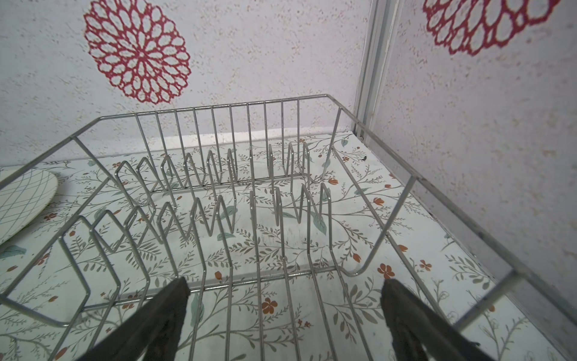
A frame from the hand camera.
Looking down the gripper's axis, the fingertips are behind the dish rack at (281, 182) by 241 millimetres.
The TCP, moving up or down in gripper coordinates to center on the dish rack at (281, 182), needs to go 73 millimetres down.
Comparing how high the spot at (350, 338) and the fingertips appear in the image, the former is lower.
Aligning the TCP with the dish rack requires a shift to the left.
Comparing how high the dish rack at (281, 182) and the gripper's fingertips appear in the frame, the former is higher.
